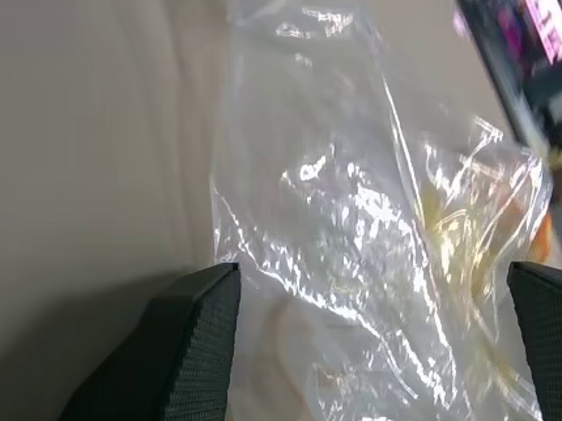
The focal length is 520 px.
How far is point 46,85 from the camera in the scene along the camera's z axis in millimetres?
92

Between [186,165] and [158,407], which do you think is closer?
[158,407]

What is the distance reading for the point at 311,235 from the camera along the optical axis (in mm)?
124

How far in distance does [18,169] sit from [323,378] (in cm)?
7.2

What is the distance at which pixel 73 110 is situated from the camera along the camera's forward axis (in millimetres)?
94

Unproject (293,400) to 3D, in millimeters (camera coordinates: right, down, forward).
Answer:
(3, 40, 106)

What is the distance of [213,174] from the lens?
0.115 meters

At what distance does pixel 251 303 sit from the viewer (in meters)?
0.110

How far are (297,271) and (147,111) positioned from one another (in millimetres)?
47

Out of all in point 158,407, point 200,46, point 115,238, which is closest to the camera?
point 158,407

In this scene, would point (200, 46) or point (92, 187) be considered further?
point (200, 46)

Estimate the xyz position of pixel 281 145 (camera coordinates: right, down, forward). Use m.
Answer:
(0.000, -0.016, 0.127)

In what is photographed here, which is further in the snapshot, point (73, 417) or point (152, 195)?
point (152, 195)

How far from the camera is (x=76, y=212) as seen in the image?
0.285 feet

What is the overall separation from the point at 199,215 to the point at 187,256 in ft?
0.034

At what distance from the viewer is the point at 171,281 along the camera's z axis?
0.097m

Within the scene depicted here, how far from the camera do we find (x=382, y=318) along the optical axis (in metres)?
0.133

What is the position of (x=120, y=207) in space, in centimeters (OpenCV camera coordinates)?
(-2.8, 0.0, 9.4)

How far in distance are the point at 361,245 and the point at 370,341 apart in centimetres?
2.5

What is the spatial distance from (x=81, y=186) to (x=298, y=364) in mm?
56

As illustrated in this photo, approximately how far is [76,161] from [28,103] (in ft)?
0.037

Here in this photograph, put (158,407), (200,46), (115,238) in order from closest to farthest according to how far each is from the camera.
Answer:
1. (158,407)
2. (115,238)
3. (200,46)

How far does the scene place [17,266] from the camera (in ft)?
0.254
